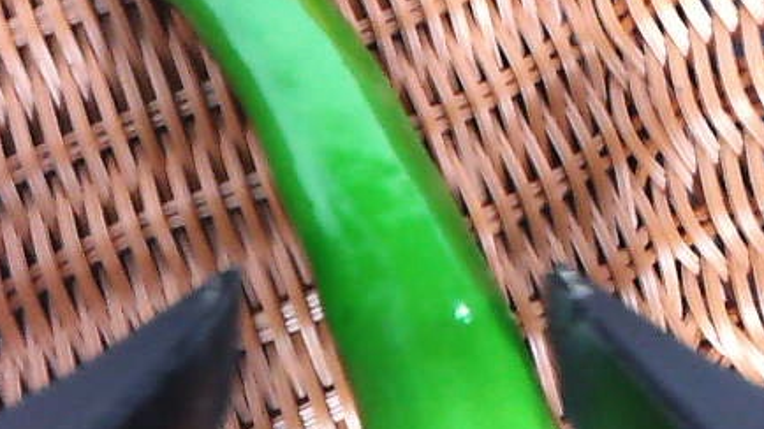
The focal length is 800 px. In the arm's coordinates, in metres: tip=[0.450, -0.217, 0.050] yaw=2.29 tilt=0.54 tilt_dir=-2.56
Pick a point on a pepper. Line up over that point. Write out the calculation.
Pepper: at (331, 167)
Where the gripper would land: (394, 292)
Gap right in the image ≈ -0.011 m
Gap up in the image ≈ 0.020 m
Image right, in the arm's axes = (cos(yaw), sin(yaw)) = (cos(2.29), sin(2.29)) = (-0.659, 0.752)
Image up, in the arm's axes = (-sin(yaw), cos(yaw)) = (-0.752, -0.659)
Move = gap right × image right + gap up × image up = -0.011 × (-0.659, 0.752) + 0.020 × (-0.752, -0.659) = (-0.008, -0.021) m
Target = tip + move = (0.450, -0.217) + (-0.008, -0.021) = (0.442, -0.238) m
Distance to move = √((-0.008)² + (-0.021)²) = 0.022 m
Lined up before moving (within 0.02 m)? 0.022 ≥ 0.02, so no
